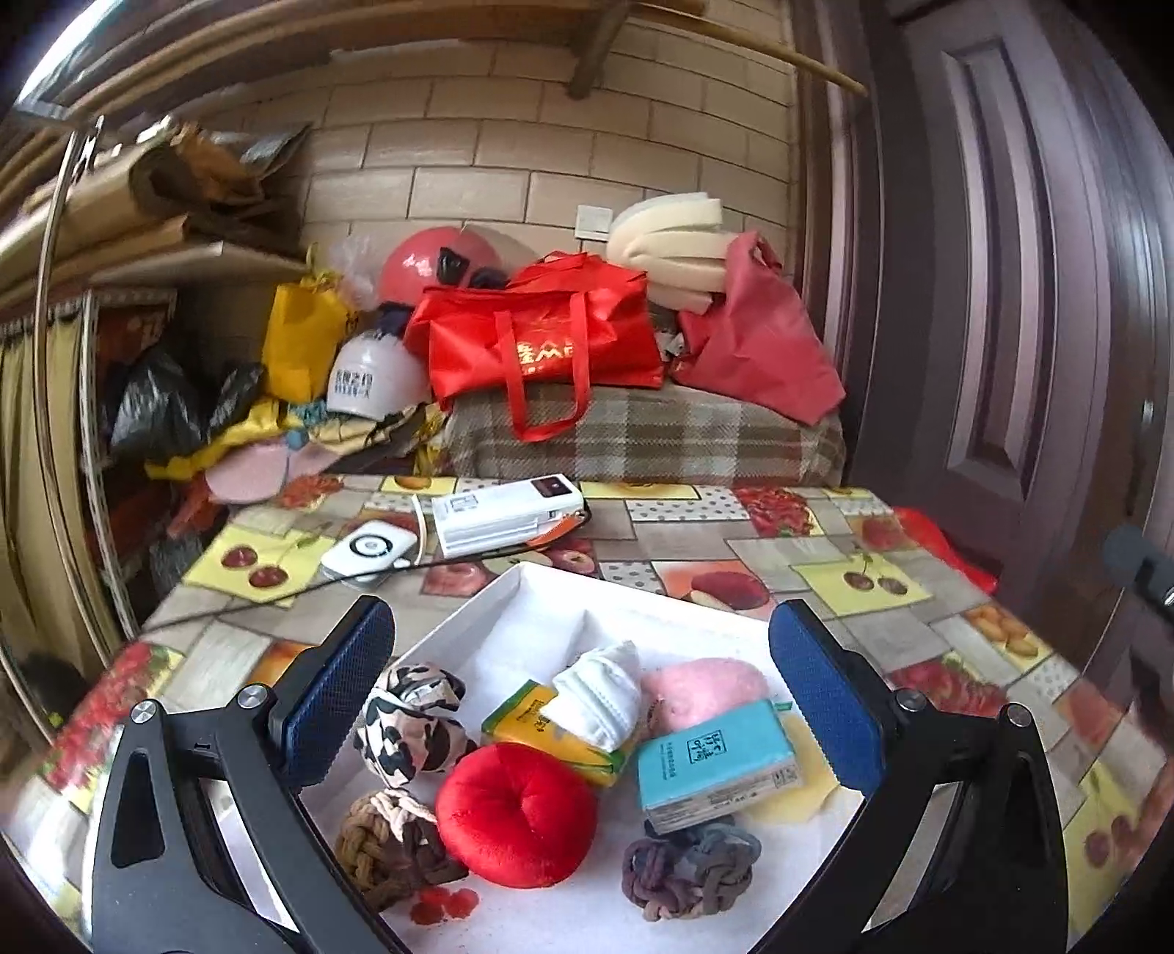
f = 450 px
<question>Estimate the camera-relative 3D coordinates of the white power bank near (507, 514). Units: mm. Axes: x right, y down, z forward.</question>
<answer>(-70, 32, 425)</answer>
